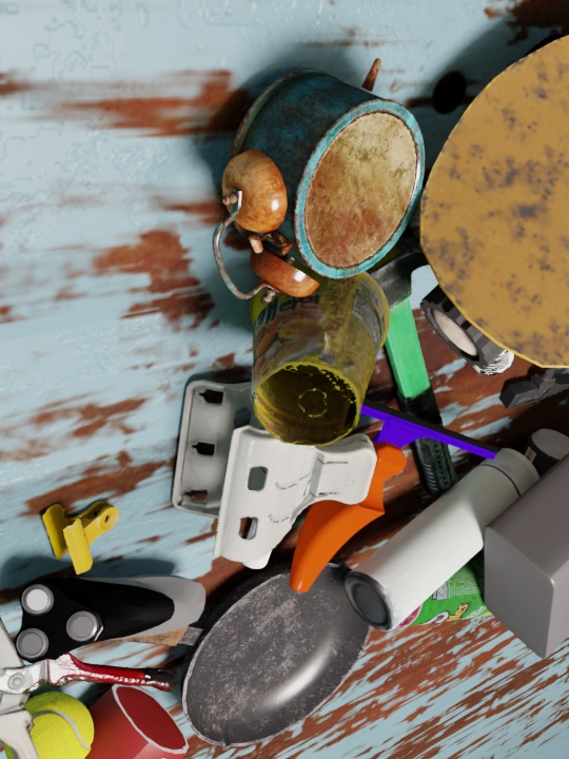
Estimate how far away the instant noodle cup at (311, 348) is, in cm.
64.3
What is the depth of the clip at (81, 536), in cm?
68.2
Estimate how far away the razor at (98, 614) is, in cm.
71.2
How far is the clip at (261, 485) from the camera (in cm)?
70.5
